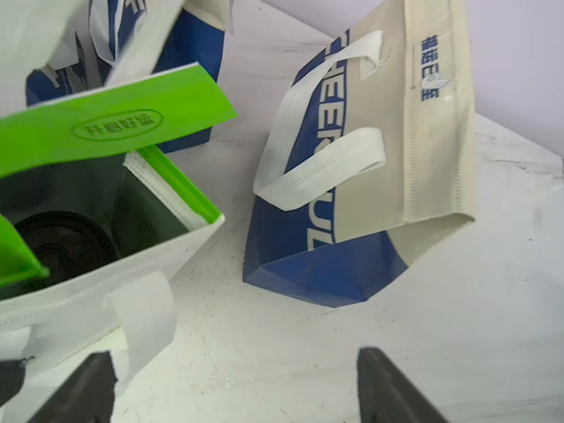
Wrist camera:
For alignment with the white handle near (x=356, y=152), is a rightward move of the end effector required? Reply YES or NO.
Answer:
YES
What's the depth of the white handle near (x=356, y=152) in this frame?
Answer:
225 mm
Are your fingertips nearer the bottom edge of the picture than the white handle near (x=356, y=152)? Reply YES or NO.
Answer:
YES
